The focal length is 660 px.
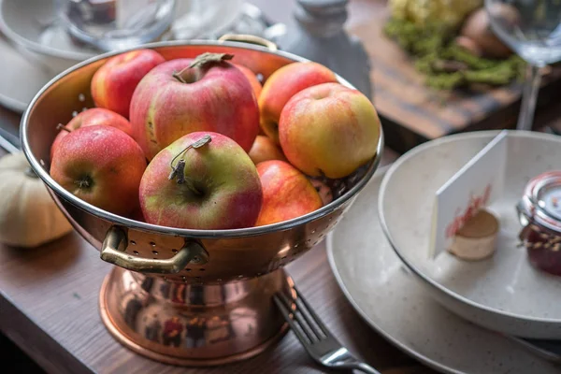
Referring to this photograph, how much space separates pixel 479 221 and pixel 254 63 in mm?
231

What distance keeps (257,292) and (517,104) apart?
46cm

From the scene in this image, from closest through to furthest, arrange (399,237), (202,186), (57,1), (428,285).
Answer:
(202,186) → (428,285) → (399,237) → (57,1)

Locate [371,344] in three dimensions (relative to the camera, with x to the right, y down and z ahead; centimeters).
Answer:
(7, 11, 47)

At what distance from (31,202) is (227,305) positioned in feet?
0.60

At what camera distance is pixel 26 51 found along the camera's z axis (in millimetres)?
683

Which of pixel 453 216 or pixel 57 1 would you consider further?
pixel 57 1

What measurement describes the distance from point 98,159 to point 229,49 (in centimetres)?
17

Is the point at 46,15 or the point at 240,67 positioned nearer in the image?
the point at 240,67

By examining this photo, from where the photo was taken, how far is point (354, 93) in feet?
1.41

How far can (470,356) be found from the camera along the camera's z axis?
458mm

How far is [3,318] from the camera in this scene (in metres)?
0.51

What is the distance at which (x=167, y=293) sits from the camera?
448 millimetres

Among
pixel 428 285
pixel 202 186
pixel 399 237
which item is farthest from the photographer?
pixel 399 237

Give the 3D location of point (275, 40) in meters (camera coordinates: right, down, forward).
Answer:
(-0.01, -0.16, 0.71)

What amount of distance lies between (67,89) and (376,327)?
11.0 inches

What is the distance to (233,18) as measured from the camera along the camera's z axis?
80cm

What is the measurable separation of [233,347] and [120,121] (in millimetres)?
172

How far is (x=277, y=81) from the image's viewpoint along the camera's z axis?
47cm

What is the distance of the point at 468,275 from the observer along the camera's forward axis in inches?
21.0

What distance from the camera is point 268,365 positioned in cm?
45

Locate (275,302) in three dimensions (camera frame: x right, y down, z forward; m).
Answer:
(0.00, 0.08, 0.47)

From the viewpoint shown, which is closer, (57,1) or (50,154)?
(50,154)
